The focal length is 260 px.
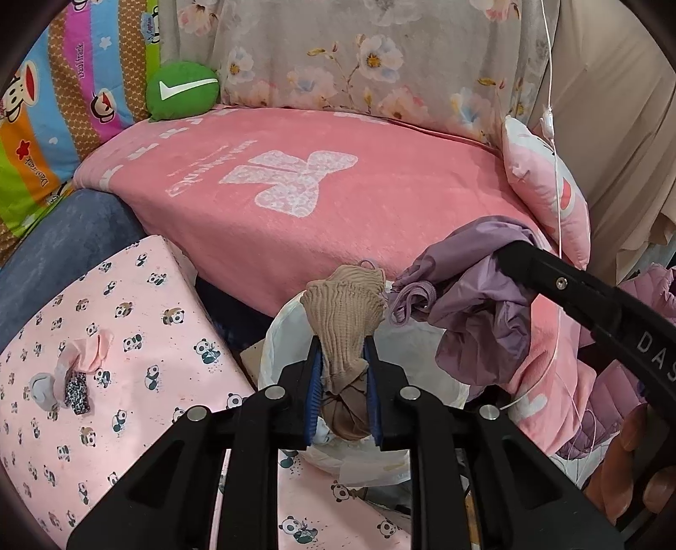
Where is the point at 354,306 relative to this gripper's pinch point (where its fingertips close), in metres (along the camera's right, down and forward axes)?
(0.005, -0.021, -0.006)

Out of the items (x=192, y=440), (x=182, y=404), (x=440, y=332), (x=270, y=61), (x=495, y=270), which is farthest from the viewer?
(x=270, y=61)

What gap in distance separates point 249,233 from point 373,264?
0.200 meters

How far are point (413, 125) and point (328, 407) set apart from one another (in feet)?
3.037

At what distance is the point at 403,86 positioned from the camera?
66.9 centimetres

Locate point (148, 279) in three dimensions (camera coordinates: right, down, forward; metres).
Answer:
(-0.313, 0.003, 0.330)

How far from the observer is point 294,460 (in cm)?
20.8

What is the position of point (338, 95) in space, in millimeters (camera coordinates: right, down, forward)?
(-19, -654, 772)

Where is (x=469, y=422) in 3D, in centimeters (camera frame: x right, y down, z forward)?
(4.0, 4.6, 6.6)

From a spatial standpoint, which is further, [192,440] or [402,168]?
[402,168]

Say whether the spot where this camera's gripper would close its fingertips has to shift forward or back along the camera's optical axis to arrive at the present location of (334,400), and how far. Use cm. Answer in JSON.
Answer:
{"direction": "back", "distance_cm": 2.0}

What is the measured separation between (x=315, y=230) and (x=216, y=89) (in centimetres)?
103.1

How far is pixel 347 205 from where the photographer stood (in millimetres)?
426

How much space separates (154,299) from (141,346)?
0.256 feet

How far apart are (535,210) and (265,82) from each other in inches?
40.99

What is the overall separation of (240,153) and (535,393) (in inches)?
31.37

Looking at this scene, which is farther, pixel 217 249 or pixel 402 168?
pixel 402 168

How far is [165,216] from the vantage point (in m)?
0.443

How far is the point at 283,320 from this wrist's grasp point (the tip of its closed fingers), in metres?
0.188

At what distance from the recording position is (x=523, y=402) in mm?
346

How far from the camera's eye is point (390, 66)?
62.5 centimetres

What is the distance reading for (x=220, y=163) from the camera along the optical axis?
496mm

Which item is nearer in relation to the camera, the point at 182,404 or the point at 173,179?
the point at 182,404

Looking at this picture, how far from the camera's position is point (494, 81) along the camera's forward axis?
21.04 inches

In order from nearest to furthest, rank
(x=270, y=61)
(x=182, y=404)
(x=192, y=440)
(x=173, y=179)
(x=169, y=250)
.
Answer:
1. (x=192, y=440)
2. (x=182, y=404)
3. (x=169, y=250)
4. (x=173, y=179)
5. (x=270, y=61)

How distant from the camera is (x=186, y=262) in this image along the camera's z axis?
1.671 feet

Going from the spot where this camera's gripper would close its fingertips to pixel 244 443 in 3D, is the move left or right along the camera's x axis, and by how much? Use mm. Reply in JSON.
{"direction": "left", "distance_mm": 26}
